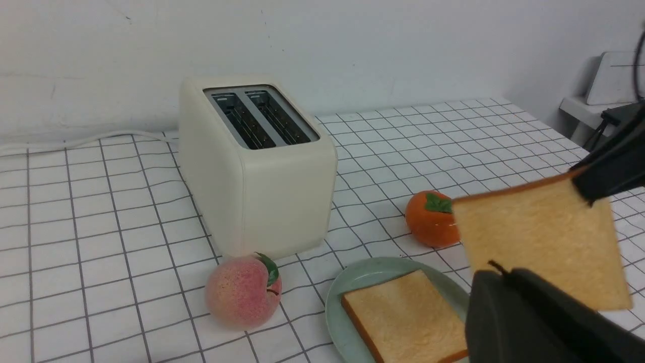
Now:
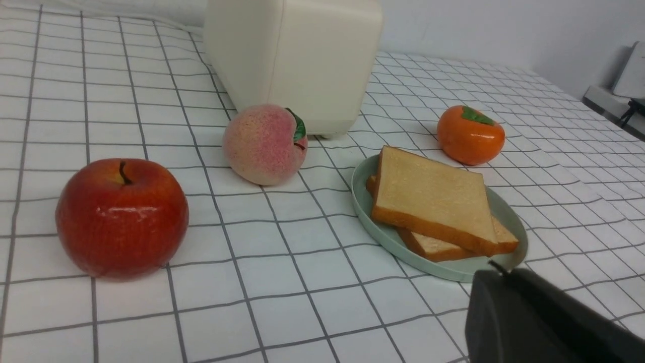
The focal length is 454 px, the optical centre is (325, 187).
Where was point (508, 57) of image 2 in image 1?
[477, 94]
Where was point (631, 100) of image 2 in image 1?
[603, 112]
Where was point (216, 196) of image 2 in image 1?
[204, 351]
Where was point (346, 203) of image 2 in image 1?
[322, 328]
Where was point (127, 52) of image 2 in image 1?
[111, 187]
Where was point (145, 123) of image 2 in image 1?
[135, 275]
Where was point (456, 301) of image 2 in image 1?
out of view
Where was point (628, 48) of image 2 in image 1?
[597, 58]
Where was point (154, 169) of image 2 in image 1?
out of view
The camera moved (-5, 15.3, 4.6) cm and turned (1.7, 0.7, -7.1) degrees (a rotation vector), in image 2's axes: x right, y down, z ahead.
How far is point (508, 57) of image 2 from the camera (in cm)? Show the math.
Match in image 1: (477, 94)
Lens distortion: small
Without the rotation = (477, 94) rotated by (-1.7, -0.7, 7.1) degrees = (480, 127)
Parallax in y = 127 - 57 = 70 px
Pixels from centre = 127 - 187 = -60 px
Depth = (focal length * move down - pixels from centre * move ahead) / parallax = (454 * 15.3 - (-60) * 4.6) / 70 = (6946.2 - (-276)) / 70 = 7222.2 / 70 = 103.2 cm
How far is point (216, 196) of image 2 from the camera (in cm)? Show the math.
Match in image 1: (204, 351)
Lens distortion: small
Without the rotation = (204, 351) rotated by (-1.7, -0.7, 7.1) degrees = (176, 350)
Parallax in y = 350 - 196 = 154 px
Pixels from centre = 350 - 187 = 163 px
Depth = (focal length * move down - pixels from centre * move ahead) / parallax = (454 * 15.3 - 163 * 4.6) / 154 = (6946.2 - 749.8) / 154 = 6196.4 / 154 = 40.2 cm
